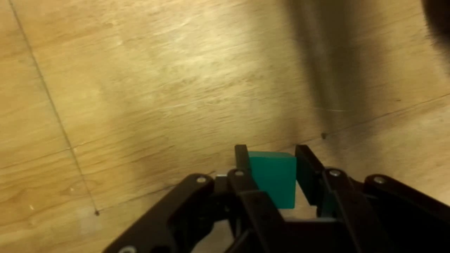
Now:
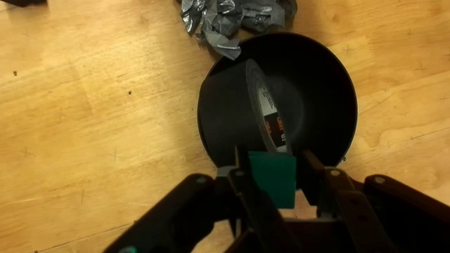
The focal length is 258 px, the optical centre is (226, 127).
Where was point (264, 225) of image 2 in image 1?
on the gripper
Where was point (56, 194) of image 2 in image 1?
[215, 97]
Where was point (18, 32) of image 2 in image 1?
out of view
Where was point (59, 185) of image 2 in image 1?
[218, 84]
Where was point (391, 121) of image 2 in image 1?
out of view
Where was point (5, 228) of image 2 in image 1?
[144, 149]
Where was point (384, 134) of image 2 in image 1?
out of view
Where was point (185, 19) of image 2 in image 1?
out of view
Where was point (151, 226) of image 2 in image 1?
on the gripper
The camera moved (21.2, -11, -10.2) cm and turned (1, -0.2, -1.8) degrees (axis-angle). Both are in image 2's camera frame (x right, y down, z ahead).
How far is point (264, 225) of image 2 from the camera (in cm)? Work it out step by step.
In image 1: it moves with the camera, so can't triangulate
Depth ≈ 8.4 cm
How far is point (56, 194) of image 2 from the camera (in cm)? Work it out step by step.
In image 1: (215, 97)
Lens distortion: small
Corrected for the turn = (215, 97) rotated by (-1, 0.2, 1.8) degrees = (217, 101)
Shift in x = 217 - 56 = 161 px
Pixels from centre = 217 - 226 = -9 px
Depth = (focal length · move right - pixels from centre · move ahead) / shift = (258 · 21.2 - (-9) · (-10.2)) / 161 = (5469.6 - 91.8) / 161 = 5377.8 / 161 = 33.4 cm
